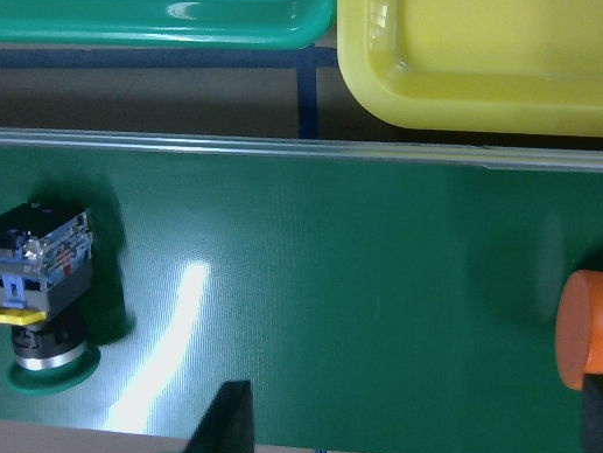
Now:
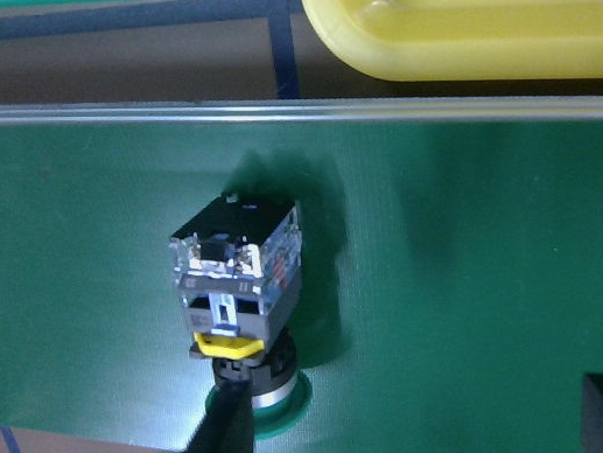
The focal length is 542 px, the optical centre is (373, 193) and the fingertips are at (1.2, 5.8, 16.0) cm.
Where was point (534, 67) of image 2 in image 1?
[515, 123]
